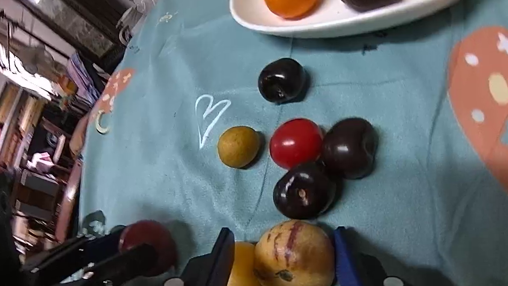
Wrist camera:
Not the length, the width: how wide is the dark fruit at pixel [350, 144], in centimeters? Somewhere near 2.7 cm.
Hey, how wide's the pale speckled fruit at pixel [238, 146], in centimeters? That'd be about 2.7 cm.
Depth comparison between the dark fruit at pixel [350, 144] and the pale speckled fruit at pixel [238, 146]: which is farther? I'd go with the pale speckled fruit.
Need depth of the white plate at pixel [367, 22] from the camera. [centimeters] Estimated at 12.7 cm.
